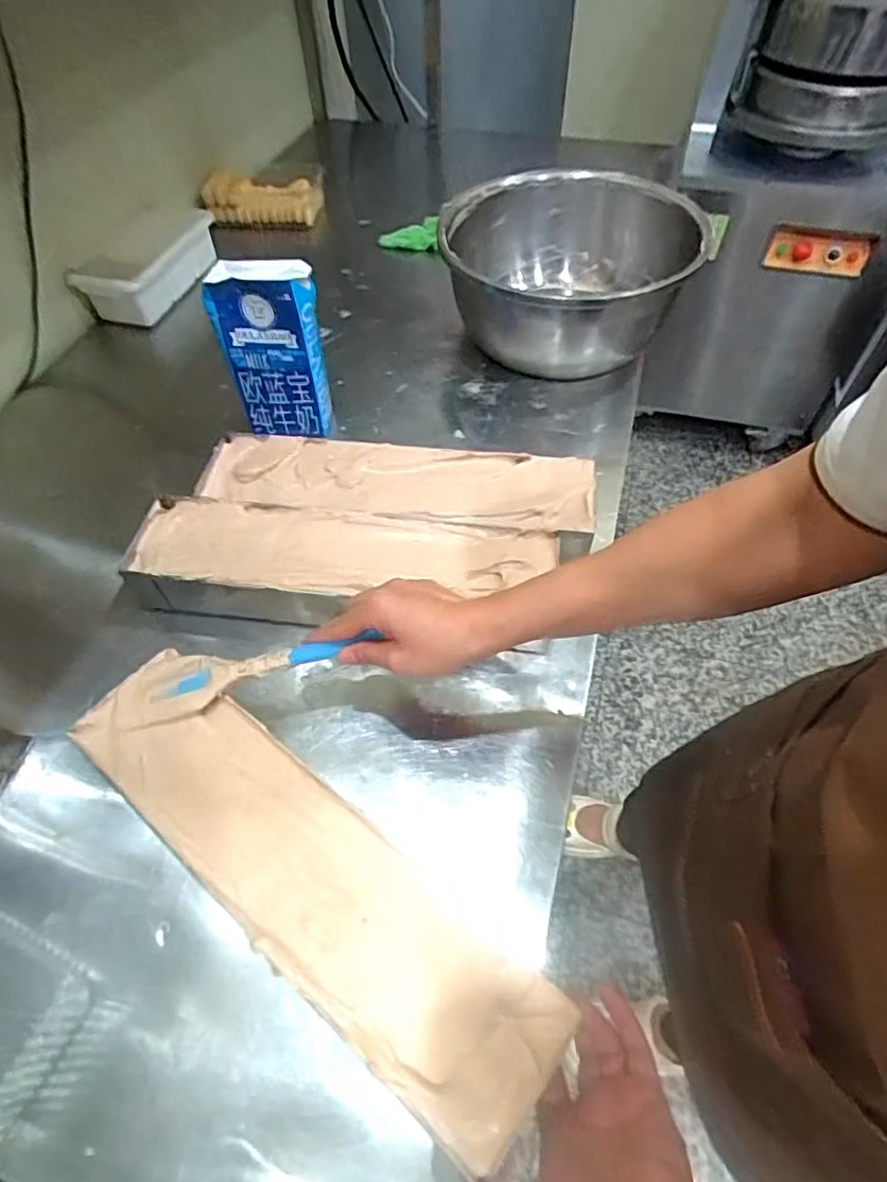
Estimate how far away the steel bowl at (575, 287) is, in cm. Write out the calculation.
Opposite edges: (437, 244), (713, 244)
Physical span ≈ 37.2 cm
Span in the image = 713 - 437 = 276 px
Focal length ≈ 600 px
Depth = focal length · physical span / span in the image = 600 · 37.2 / 276 = 80.9 cm
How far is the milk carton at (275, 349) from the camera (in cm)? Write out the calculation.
Opposite edges: (254, 259), (278, 435)
Physical span ≈ 20.2 cm
Span in the image = √((278 - 254)² + (435 - 259)²) = 178 px
Depth = focal length · physical span / span in the image = 600 · 20.2 / 178 = 68.1 cm
